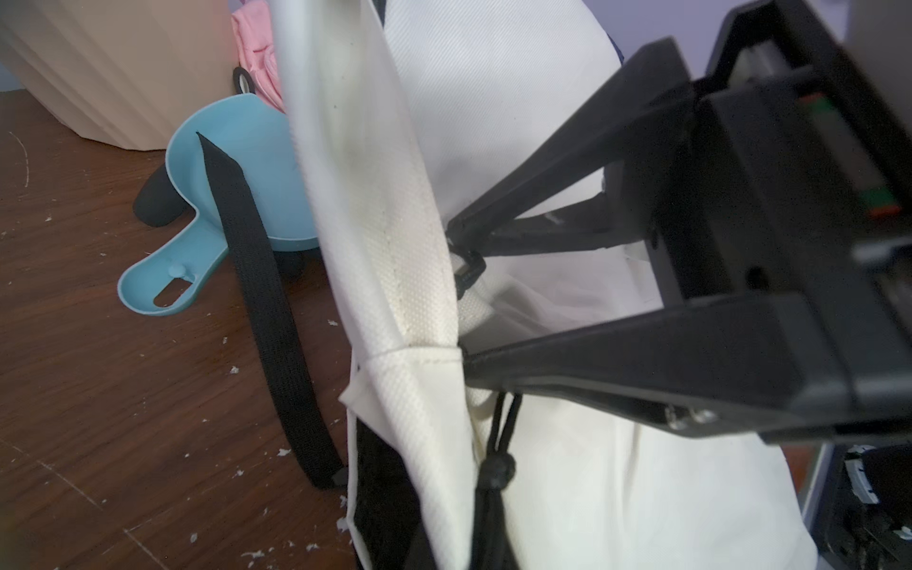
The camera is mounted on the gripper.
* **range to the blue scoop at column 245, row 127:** 27.1 cm
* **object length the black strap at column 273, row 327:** 26.0 cm
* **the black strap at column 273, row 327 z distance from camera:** 22.1 cm
